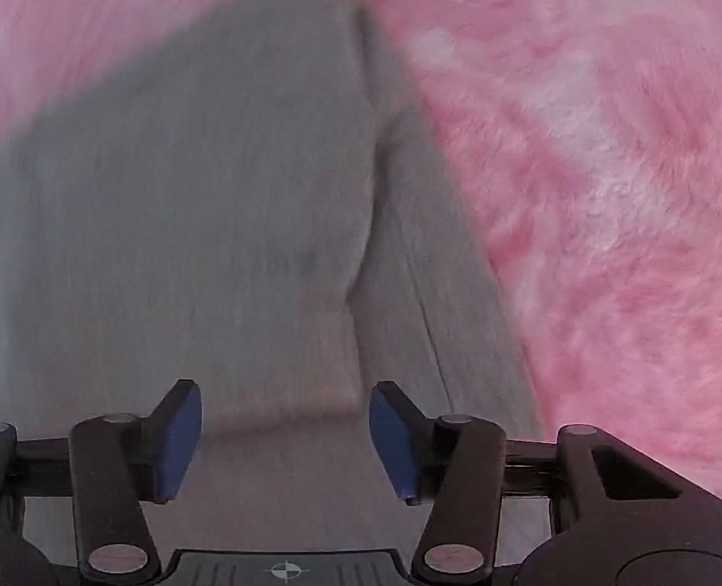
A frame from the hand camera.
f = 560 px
**Question:** How far back from the lens is the spot at pixel (381,195) (cm)? Number only.
**Answer:** 24.2

**Question:** What depth does the camera see the spot at pixel (659,304) at (cm)? Number only.
**Answer:** 20.0

**Question:** What's the z-distance of the spot at pixel (234,500) from the camera (cm)? Number only.
**Answer:** 21.8

**Question:** Depth check: is the spot at pixel (294,505) in front of the spot at pixel (136,156) from the camera's point of view?
**Answer:** Yep

**Question:** So how far away from us is the spot at pixel (353,366) in this picture (cm)? Number only.
**Answer:** 22.5

**Question:** Let me know whether the spot at pixel (76,225) is farther from the camera than 20 cm.
**Answer:** Yep

**Question:** If you stretched a string from the spot at pixel (76,225) straight to the spot at pixel (294,505), how long would it be (cm)? Number only.
**Answer:** 19.6

